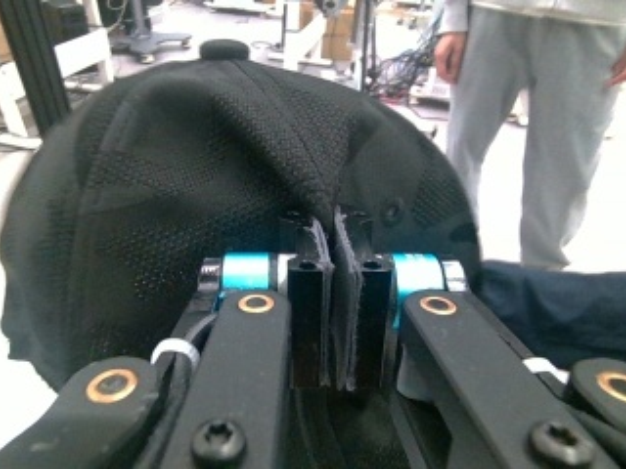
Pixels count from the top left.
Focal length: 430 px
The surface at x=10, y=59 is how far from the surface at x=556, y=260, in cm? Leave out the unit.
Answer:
225.2
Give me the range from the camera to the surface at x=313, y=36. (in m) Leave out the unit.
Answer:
2.872
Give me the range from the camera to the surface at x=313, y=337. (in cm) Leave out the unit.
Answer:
9.0
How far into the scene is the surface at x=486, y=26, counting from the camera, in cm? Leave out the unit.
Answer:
98.9
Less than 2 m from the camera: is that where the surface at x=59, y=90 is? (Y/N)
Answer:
Y
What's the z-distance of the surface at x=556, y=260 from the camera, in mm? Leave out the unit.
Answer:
1208
